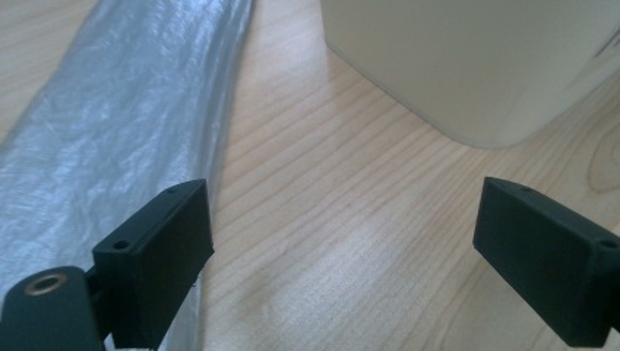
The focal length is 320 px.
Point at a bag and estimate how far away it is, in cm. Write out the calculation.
Position in the image: (110, 110)
Opposite edges: (13, 131), (219, 170)
Span in the image = √((219 − 13)² + (170 − 131)²) = 210 px
Real span ≈ 10.8 cm
Depth = focal length × real span ÷ span in the image = 320 × 10.8 ÷ 210 = 16.5 cm
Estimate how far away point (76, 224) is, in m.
0.132
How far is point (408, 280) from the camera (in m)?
0.119
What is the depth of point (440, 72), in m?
0.136
